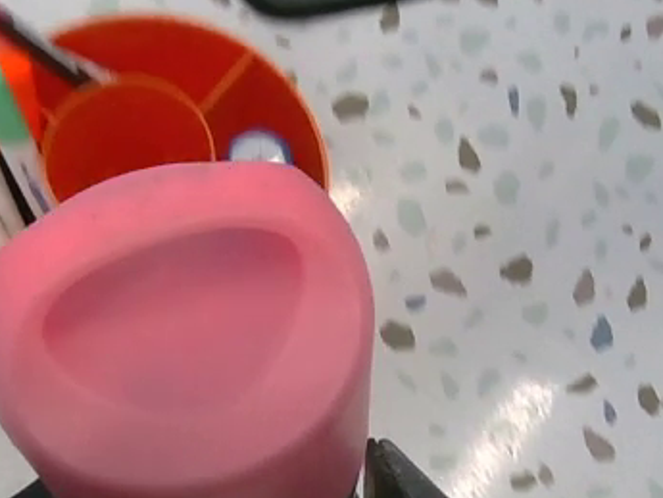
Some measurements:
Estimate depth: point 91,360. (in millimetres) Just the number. 75
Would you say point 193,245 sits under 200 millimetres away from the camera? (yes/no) Yes
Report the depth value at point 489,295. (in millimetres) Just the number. 406
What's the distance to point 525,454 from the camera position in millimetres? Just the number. 383
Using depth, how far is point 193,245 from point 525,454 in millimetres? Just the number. 340
